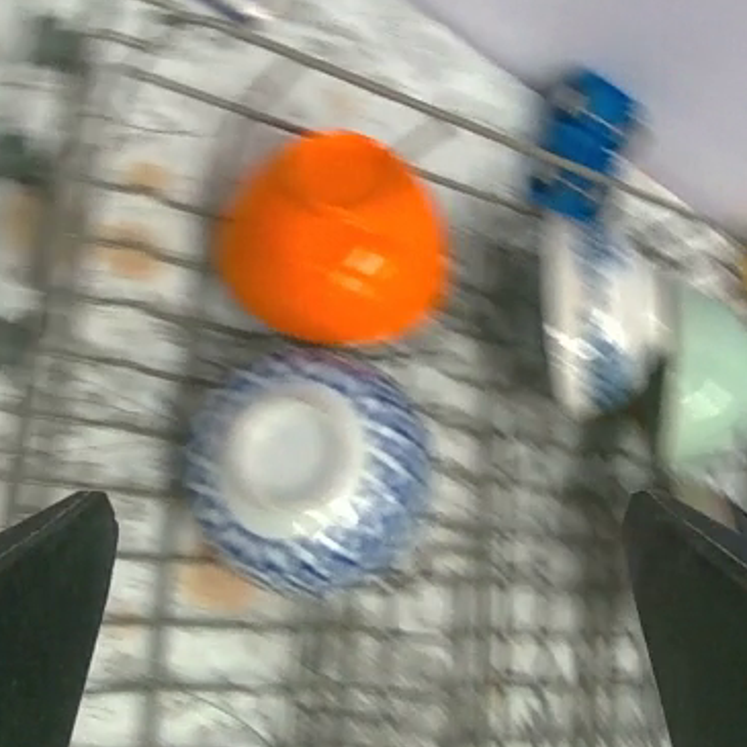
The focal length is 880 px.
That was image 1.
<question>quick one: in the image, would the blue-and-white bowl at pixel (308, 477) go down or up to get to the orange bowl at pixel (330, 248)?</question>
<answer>up</answer>
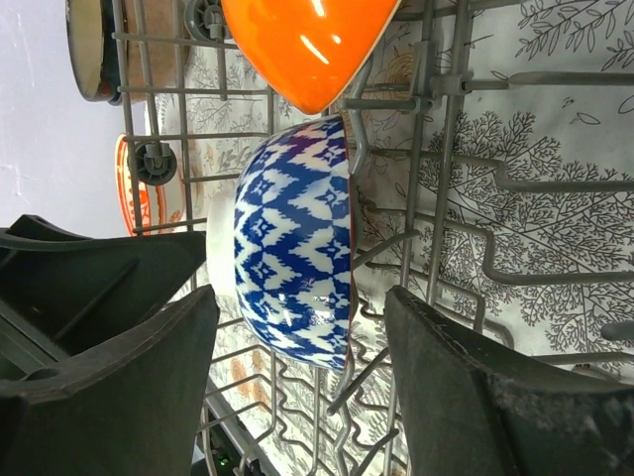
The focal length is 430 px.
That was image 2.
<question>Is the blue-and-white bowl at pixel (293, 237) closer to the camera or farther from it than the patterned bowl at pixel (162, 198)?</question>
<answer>closer</answer>
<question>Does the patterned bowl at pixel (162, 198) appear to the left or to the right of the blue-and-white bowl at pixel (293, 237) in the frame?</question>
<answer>left</answer>
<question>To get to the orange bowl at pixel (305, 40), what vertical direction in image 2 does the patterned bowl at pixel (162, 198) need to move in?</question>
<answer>up</answer>
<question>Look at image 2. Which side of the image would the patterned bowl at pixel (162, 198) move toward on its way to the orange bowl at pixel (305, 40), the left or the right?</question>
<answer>right</answer>
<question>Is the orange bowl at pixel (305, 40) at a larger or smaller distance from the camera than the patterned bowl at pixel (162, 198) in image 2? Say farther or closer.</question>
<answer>closer</answer>
